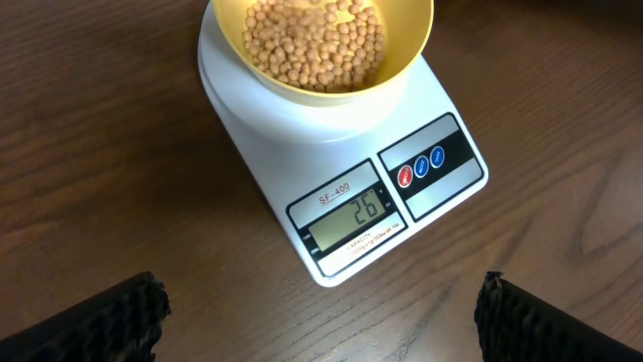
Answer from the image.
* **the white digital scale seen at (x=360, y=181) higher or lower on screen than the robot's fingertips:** higher
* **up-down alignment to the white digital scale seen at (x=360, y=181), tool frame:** 2.5 cm down
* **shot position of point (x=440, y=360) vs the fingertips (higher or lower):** lower
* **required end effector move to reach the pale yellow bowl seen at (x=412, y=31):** 5.2 cm to the right, 6.7 cm up and 13.9 cm forward
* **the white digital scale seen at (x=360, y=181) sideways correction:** 2.5 cm to the right
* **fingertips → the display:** 12.9 cm
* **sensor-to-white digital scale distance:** 22.1 cm
